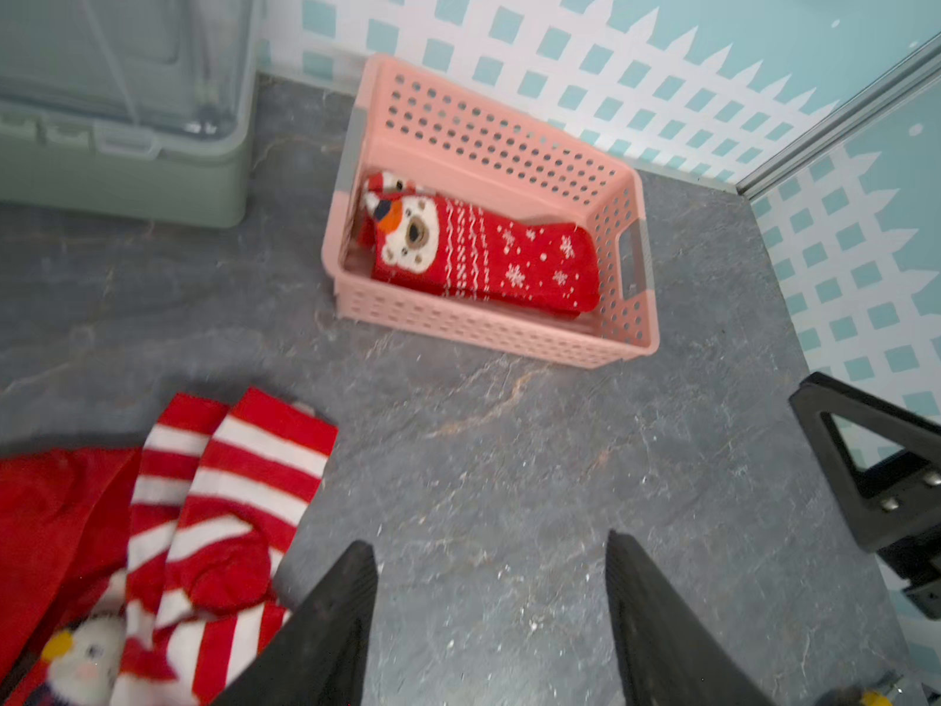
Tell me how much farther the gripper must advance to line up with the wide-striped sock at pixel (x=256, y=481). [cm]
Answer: approximately 13.5 cm
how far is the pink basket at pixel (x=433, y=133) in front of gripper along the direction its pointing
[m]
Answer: approximately 0.385 m
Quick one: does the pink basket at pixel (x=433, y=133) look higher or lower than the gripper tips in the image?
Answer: higher
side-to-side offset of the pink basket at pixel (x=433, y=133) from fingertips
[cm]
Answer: left: 5.5 cm
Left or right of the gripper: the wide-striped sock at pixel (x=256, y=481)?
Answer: left
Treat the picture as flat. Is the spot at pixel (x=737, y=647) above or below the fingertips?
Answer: below
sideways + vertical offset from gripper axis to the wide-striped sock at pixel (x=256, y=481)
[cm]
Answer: left: 15.5 cm, down: 10.9 cm
